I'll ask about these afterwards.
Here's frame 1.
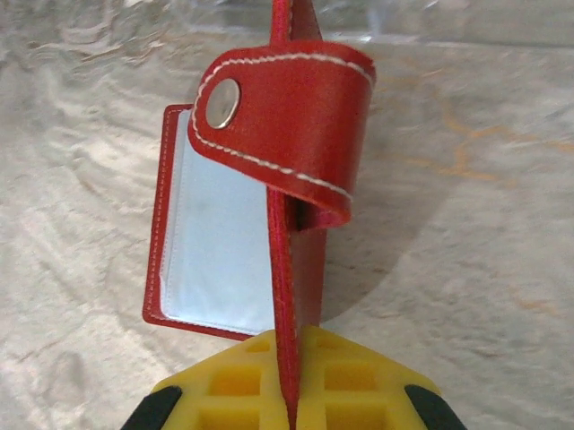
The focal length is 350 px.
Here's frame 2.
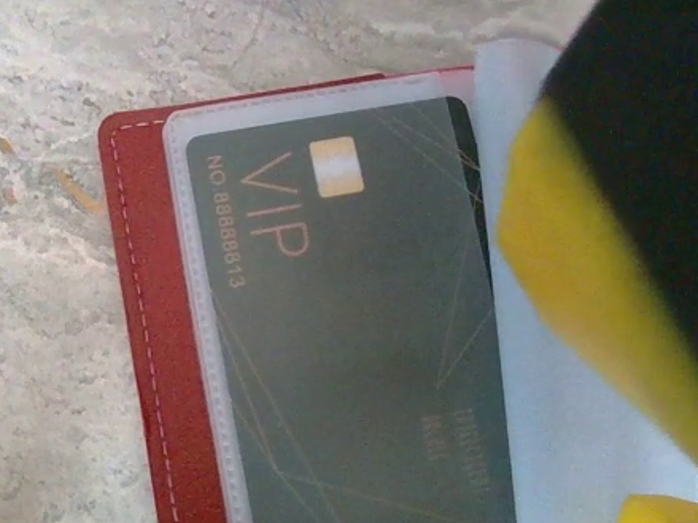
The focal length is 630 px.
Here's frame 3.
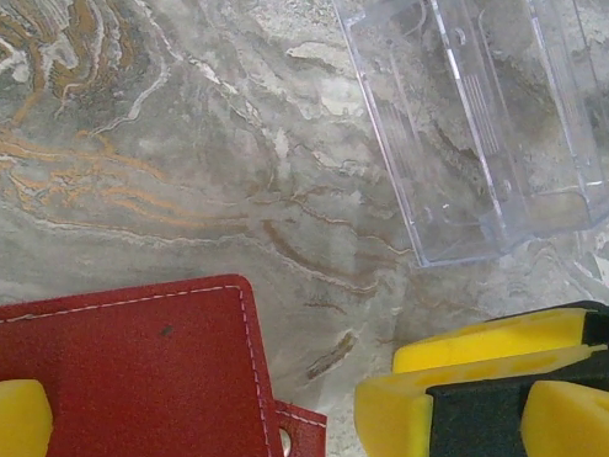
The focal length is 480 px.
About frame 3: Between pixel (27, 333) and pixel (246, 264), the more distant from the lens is pixel (246, 264).
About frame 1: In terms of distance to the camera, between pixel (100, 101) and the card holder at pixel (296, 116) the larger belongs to pixel (100, 101).
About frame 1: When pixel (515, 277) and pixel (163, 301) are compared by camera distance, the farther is pixel (163, 301).
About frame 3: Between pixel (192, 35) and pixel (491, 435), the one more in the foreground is pixel (491, 435).
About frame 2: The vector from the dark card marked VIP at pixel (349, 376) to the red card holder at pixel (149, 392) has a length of 1.5 inches.
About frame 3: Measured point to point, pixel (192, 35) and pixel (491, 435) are 5.1 inches apart.
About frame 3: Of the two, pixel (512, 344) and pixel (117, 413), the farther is pixel (512, 344).
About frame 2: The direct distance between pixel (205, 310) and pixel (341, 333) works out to 1.0 inches.
